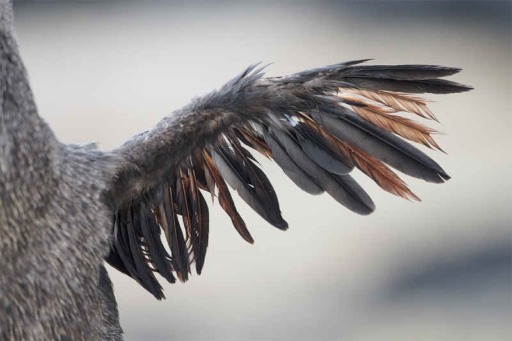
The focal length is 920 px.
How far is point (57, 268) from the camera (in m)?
0.566
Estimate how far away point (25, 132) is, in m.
0.549
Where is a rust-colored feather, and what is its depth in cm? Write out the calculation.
Location: (366, 163)
Edge pixels: (303, 119), (420, 200)
Apparent size = sqrt((420 - 303)^2 + (200 - 119)^2) = 142 px
True size ≈ 10.7 cm
Depth = focal length * true size / apparent size = 920 * 10.7 / 142 = 69.3 cm
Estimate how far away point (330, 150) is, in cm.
68.9
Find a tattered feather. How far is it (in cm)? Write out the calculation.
Location: (199, 223)
Edge pixels: (192, 168), (200, 273)
Apparent size = sqrt((200 - 192)^2 + (273 - 168)^2) = 105 px
True size ≈ 8.1 cm
Depth = focal length * true size / apparent size = 920 * 8.1 / 105 = 71.0 cm
